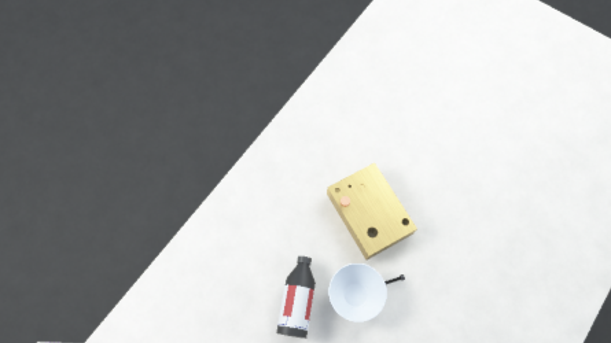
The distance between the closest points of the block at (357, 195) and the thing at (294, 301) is 10 cm.
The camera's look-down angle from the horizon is 69 degrees.
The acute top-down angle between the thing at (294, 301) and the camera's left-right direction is 80 degrees.
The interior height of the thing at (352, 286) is 5 cm.
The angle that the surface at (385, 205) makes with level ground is 0 degrees.
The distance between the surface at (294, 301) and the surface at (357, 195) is 26 cm.
